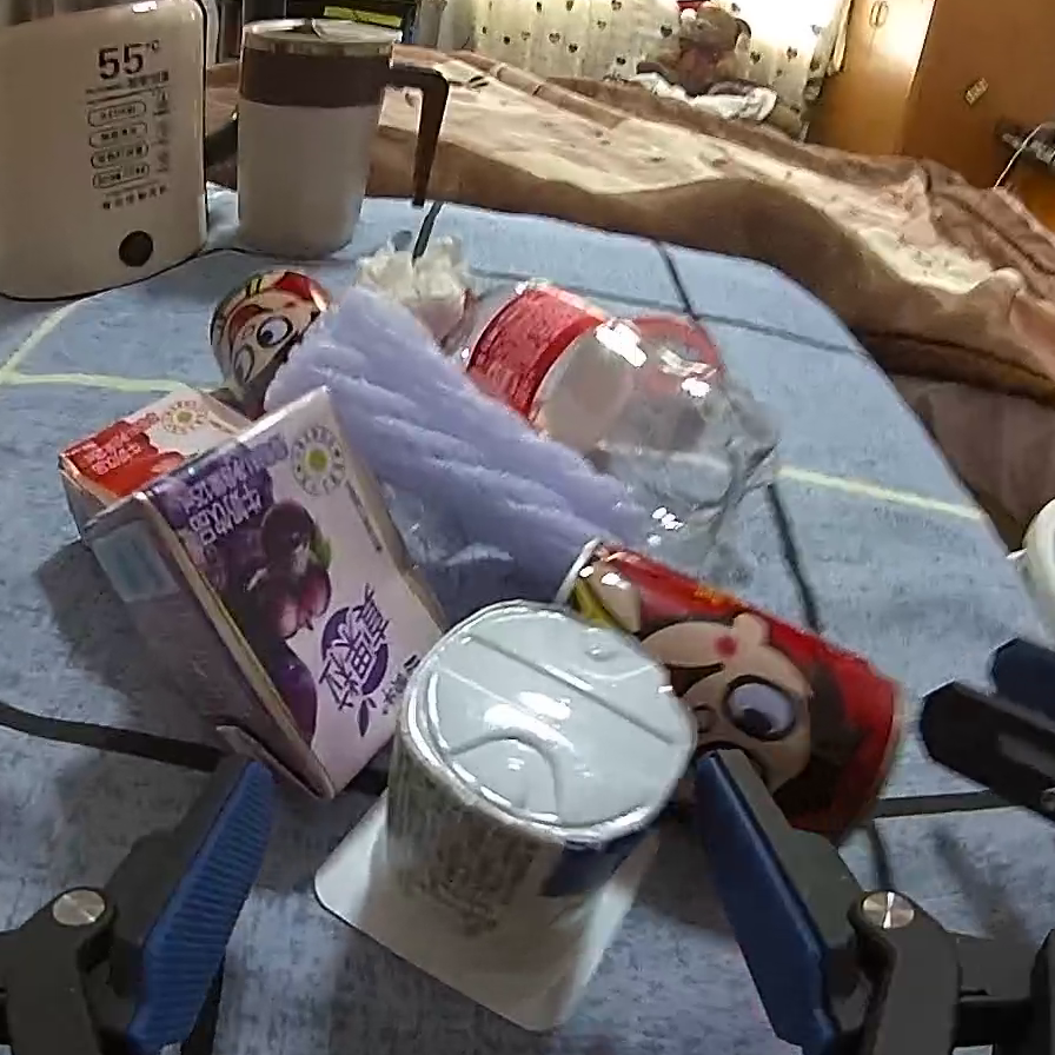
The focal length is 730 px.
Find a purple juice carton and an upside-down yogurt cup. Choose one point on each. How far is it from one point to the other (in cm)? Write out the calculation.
Purple juice carton: at (279, 586), depth ≈ 13.5 cm
Upside-down yogurt cup: at (532, 763), depth ≈ 10.7 cm
Difference across the image ≈ 5.3 cm
Depth difference = 13.5 - 10.7 = 2.8 cm
Total distance = sqrt(difference across the image^2 + depth difference^2) = sqrt(5.3^2 + 2.8^2) = 6.0 cm
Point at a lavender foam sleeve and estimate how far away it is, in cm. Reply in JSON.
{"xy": [444, 422], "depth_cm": 18.4}
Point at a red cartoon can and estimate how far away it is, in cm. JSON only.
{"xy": [774, 692], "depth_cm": 14.3}
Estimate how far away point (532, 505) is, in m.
0.19
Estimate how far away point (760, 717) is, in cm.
14.2
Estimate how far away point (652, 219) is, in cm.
60.5
